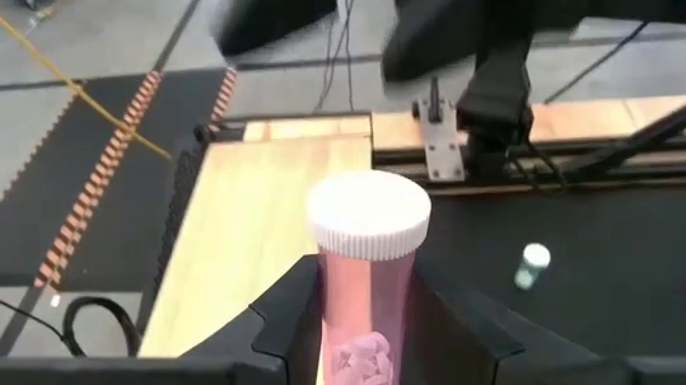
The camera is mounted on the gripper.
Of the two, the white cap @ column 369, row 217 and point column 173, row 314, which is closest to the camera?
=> The white cap @ column 369, row 217
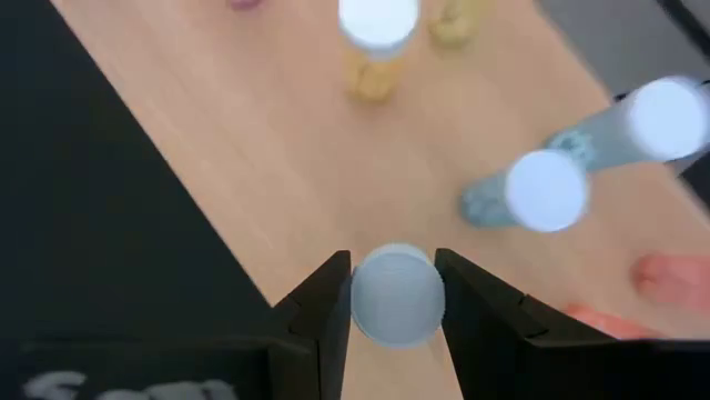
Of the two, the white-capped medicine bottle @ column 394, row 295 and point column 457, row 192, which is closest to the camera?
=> The white-capped medicine bottle @ column 394, row 295
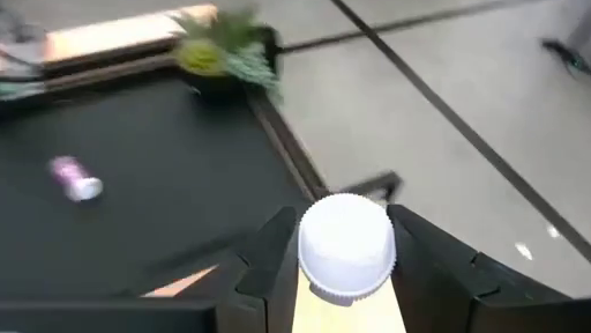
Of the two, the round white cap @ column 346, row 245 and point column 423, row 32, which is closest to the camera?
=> The round white cap @ column 346, row 245
